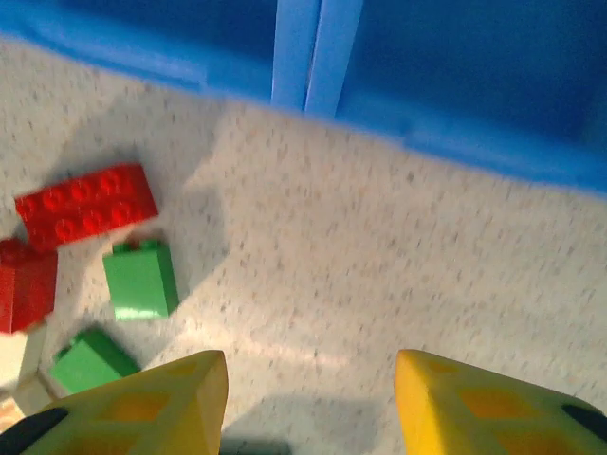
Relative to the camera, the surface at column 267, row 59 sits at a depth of 0.139 m.
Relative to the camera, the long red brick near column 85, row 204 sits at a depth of 0.190 m.
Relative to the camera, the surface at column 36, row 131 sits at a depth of 0.204 m.
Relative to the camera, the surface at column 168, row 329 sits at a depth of 0.222 m.
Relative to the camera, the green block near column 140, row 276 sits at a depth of 0.201 m.
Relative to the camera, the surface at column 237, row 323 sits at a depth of 0.220 m.
